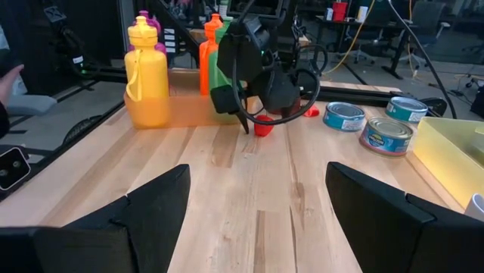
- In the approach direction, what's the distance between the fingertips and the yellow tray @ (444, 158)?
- About 0.249 m.
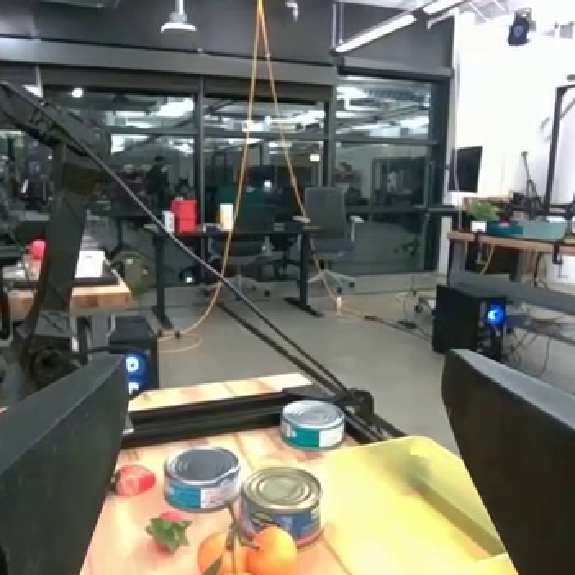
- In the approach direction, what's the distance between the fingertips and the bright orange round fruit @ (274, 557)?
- About 0.238 m.
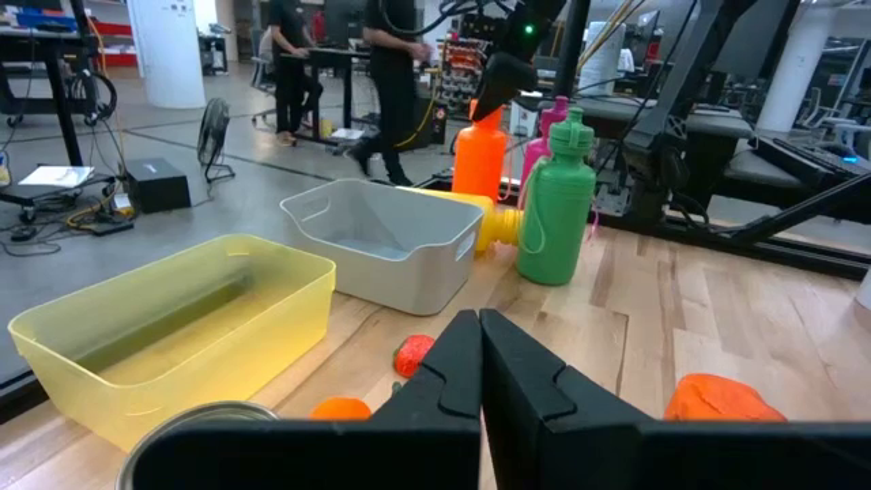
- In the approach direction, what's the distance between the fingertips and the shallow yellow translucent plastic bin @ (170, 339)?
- About 0.217 m.
